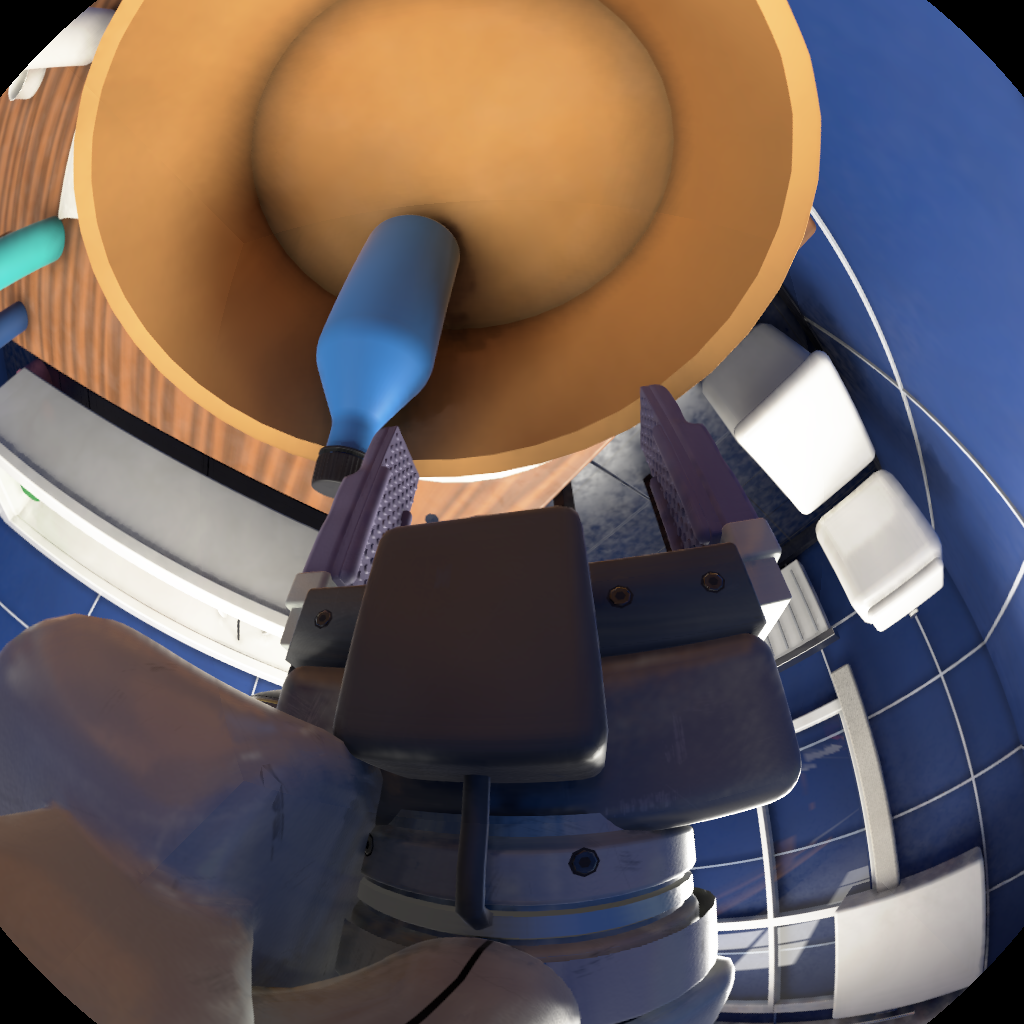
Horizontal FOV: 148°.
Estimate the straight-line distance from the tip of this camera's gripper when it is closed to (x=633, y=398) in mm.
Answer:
62

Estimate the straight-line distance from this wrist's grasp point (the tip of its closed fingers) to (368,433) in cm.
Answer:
8.3

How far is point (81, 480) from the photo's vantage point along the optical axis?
87.4 centimetres

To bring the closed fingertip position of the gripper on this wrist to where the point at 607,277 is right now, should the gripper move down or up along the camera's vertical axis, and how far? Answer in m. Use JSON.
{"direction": "up", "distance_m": 0.145}

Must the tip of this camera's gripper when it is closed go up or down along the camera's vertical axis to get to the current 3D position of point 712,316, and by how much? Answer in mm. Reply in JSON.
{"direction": "up", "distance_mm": 54}

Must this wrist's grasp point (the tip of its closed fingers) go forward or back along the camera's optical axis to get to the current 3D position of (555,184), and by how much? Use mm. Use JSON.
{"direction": "forward", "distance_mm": 49}

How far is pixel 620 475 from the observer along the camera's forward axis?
1531mm

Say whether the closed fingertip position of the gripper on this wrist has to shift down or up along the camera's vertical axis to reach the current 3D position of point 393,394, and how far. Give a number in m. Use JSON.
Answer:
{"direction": "up", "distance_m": 0.029}

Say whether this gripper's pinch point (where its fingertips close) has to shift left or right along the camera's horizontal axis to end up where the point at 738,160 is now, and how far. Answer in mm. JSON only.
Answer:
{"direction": "right", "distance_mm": 97}

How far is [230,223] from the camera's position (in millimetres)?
174

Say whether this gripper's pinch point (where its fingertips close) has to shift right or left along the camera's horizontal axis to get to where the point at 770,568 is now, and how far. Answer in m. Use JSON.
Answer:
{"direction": "right", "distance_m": 0.054}

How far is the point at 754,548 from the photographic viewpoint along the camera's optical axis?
7.7 cm

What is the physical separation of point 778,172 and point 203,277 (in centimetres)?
30.2

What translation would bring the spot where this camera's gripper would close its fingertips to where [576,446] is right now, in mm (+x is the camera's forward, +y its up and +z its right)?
(42, 2, 29)

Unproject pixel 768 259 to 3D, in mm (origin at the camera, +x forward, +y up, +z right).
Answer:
(108, 97, 98)

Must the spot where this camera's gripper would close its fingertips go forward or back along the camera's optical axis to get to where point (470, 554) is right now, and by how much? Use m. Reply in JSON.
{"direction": "back", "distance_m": 0.102}

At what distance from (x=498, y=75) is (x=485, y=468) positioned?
258mm

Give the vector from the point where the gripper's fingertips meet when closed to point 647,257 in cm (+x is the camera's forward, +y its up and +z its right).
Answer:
(6.0, 13.7, 8.6)

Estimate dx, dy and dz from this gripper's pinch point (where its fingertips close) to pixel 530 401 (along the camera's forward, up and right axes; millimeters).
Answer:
(72, 33, 7)

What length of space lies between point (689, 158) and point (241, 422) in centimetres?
30.6
